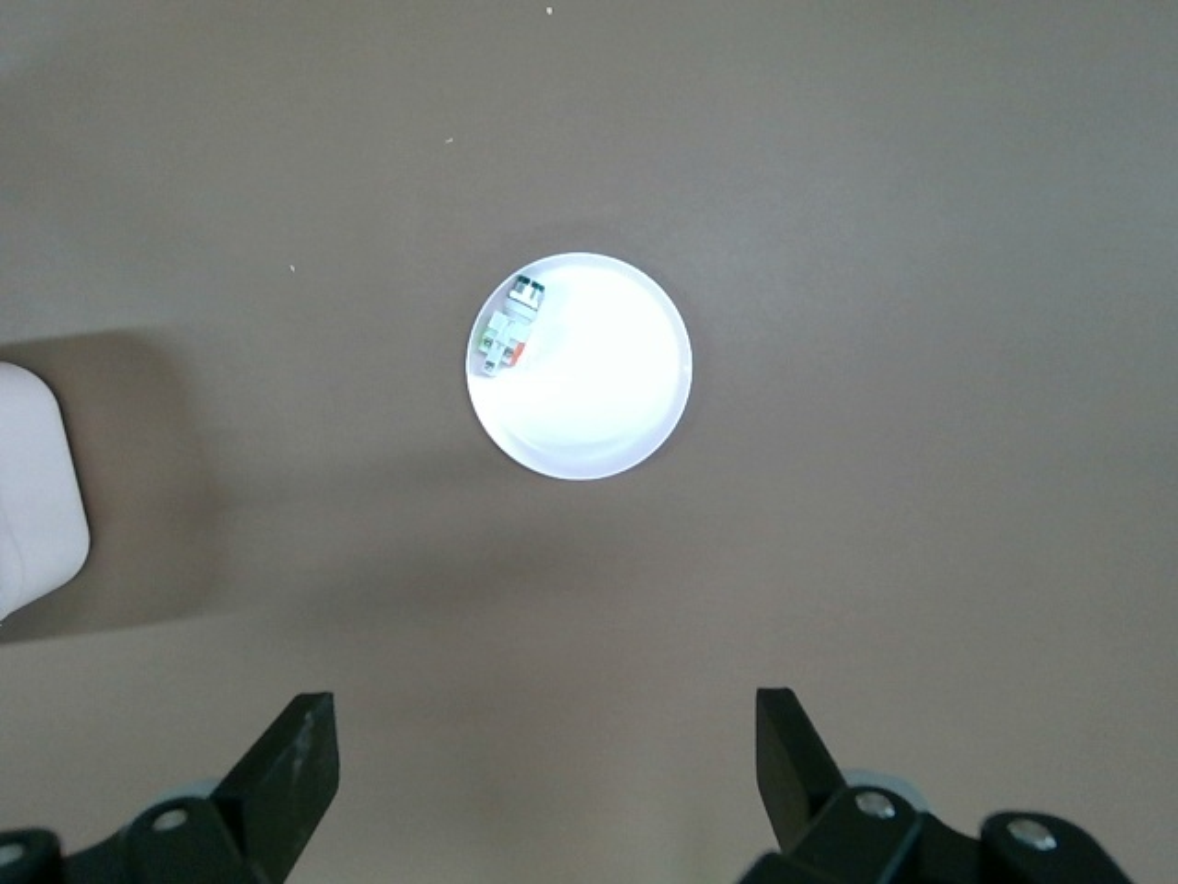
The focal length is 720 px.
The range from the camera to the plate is 23.6 inches.
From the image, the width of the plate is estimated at 7.3 inches.
